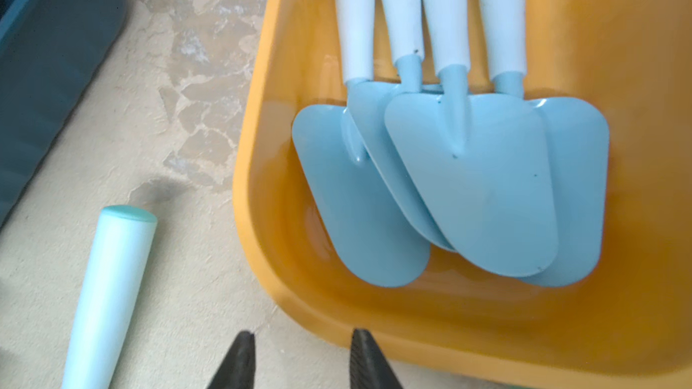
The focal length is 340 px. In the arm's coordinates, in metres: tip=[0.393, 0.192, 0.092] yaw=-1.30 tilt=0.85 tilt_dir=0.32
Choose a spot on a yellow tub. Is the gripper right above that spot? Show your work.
Yellow tub: at (657, 233)
Spot straight below the gripper: (309, 339)
Error right in the image ~ 0.133 m
Error up in the image ~ 0.038 m
Image right, in the arm's axes = (cos(yaw), sin(yaw)) = (cos(-1.30), sin(-1.30)) = (0.267, -0.964)
Image up, in the arm's axes = (-sin(yaw), cos(yaw)) = (0.964, 0.267)
Move = error right * image right + error up * image up = 0.133 * (0.267, -0.964) + 0.038 * (0.964, 0.267) = (0.072, -0.118) m
New position = tip + move = (0.393, 0.192) + (0.072, -0.118) = (0.465, 0.074) m
Length of the move = sqrt(0.072**2 + (-0.118)**2) = 0.138 m
Lined up (within 0.02 m)? 0.138 >= 0.02, so no
